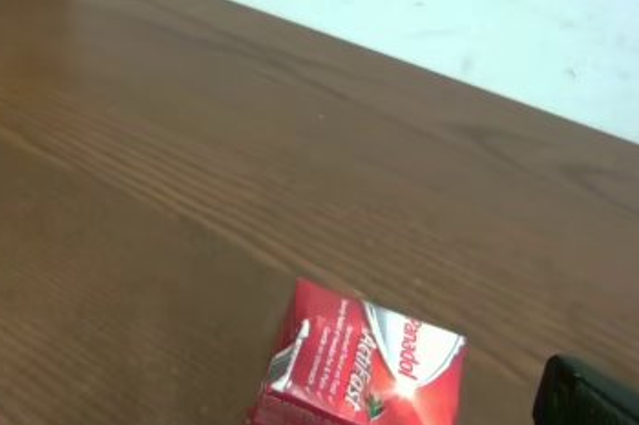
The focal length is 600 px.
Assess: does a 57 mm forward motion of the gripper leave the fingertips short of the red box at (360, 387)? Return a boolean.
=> true
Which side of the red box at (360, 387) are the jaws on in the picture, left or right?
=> left
